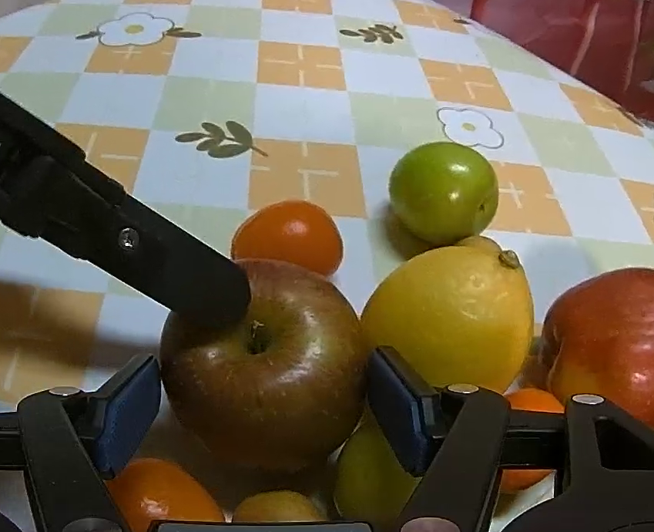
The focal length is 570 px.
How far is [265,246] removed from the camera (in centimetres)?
21.2

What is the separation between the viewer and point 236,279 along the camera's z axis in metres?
0.133

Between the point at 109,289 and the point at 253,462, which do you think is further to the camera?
the point at 109,289

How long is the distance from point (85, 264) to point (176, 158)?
7.9cm

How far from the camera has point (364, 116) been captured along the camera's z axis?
320 millimetres

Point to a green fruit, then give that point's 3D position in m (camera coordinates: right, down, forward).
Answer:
(443,190), at (0.048, -0.030, 0.233)

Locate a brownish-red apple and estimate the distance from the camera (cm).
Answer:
(266,375), 13.1 cm

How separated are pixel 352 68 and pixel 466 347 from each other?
0.244m

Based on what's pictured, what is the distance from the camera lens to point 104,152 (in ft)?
0.903

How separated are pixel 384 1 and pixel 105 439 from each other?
435 mm

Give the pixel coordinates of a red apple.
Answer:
(620,353)

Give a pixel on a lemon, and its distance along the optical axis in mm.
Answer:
(451, 318), 167 mm

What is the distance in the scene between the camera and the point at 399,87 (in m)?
0.348

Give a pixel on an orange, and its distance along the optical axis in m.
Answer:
(286, 237), 0.212 m

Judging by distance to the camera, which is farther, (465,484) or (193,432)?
(193,432)

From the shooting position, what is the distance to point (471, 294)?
0.551 feet

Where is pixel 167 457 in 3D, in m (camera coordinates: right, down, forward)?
(-0.052, 0.064, 0.180)

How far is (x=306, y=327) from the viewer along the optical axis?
0.450 feet

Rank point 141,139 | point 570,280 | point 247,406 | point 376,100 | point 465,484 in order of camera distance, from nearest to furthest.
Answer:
point 465,484
point 247,406
point 570,280
point 141,139
point 376,100

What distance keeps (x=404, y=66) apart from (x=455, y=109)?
0.054m

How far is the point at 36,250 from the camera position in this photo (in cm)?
22.9

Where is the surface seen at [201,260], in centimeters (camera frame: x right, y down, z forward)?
(-2.9, -0.1, 13.3)
